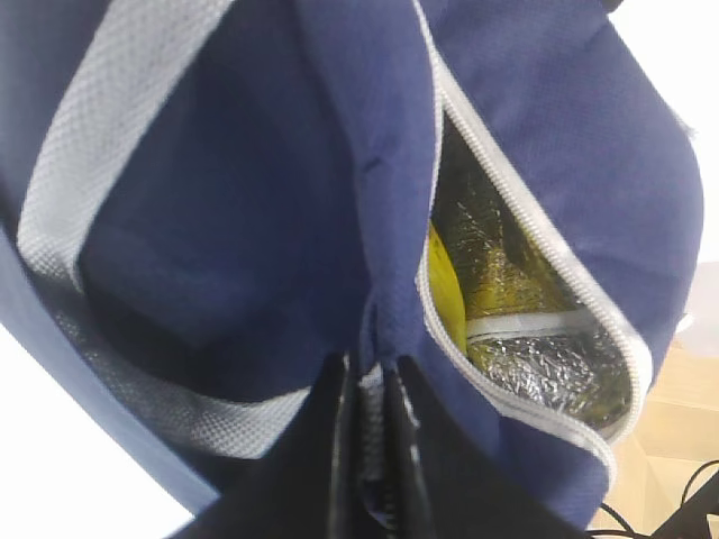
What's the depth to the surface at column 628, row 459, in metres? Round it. about 1.43m
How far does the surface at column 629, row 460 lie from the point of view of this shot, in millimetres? about 1435mm
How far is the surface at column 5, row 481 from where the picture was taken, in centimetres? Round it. about 23cm
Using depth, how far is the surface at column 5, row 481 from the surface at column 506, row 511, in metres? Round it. about 0.24m
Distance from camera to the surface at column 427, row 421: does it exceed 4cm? yes
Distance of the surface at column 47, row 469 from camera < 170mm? no
